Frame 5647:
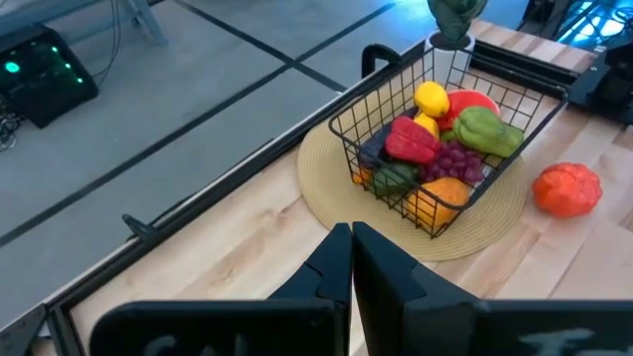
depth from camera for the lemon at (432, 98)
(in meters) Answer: 0.53
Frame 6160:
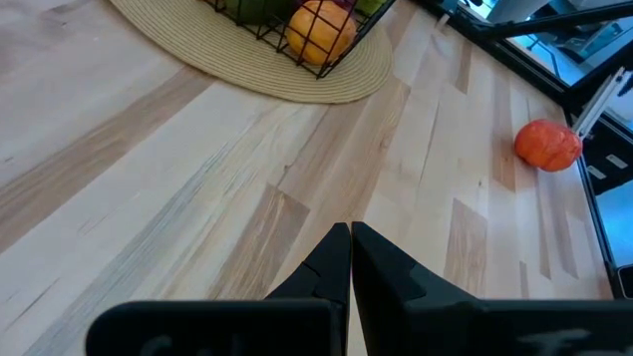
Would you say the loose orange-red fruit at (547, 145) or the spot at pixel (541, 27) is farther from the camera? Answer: spot at pixel (541, 27)
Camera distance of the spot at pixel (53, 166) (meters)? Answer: 0.20
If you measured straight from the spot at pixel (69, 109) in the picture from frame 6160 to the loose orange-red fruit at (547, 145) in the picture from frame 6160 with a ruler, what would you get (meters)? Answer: 0.52
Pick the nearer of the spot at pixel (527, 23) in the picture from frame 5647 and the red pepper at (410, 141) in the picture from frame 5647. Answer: red pepper at (410, 141) in the picture from frame 5647
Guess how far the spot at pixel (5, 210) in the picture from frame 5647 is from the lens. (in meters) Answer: 1.78
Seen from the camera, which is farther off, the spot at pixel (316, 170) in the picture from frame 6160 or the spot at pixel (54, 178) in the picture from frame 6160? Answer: spot at pixel (316, 170) in the picture from frame 6160
